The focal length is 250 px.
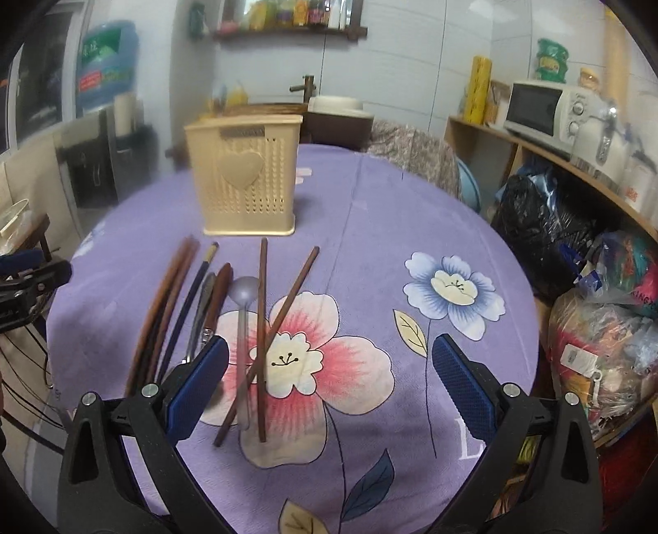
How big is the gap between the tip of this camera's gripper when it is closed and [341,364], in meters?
0.085

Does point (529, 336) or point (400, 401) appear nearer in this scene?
point (400, 401)

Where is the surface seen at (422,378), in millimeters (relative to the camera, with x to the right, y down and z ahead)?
(80, 97, 191)

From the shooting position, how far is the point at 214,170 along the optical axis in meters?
0.269

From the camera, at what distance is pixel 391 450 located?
0.142 metres

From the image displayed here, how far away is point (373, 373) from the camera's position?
195 mm

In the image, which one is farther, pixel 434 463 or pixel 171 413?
pixel 434 463

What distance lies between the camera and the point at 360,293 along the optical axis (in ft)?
0.878

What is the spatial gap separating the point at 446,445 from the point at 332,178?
1.681 ft

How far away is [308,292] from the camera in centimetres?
26.2

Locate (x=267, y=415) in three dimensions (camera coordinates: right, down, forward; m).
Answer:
(-0.046, 0.110, 0.158)

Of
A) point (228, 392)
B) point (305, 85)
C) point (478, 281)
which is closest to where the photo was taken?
point (228, 392)

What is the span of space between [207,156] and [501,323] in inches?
15.77

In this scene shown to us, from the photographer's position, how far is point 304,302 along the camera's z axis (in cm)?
25.1

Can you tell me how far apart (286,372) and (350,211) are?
0.290 meters

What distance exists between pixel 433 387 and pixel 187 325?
0.230 metres

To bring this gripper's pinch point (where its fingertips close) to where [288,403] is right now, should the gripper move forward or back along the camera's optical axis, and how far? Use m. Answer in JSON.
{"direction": "forward", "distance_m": 0.039}

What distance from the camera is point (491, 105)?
2.676ft

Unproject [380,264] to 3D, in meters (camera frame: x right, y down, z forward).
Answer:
(0.062, -0.001, 0.311)

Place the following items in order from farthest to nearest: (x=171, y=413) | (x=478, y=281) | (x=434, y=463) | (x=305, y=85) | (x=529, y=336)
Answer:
(x=305, y=85) → (x=478, y=281) → (x=529, y=336) → (x=434, y=463) → (x=171, y=413)

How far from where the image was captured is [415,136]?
0.767 meters

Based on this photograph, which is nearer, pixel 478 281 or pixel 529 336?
pixel 529 336

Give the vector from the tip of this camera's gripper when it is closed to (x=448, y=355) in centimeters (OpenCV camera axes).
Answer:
(4.9, 0.1, -3.6)

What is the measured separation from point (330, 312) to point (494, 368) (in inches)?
7.03

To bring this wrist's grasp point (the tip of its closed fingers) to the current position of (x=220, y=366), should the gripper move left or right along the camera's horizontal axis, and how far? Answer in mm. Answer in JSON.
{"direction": "left", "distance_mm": 50}

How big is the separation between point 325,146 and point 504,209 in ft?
1.856

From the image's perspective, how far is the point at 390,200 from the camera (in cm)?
46.1
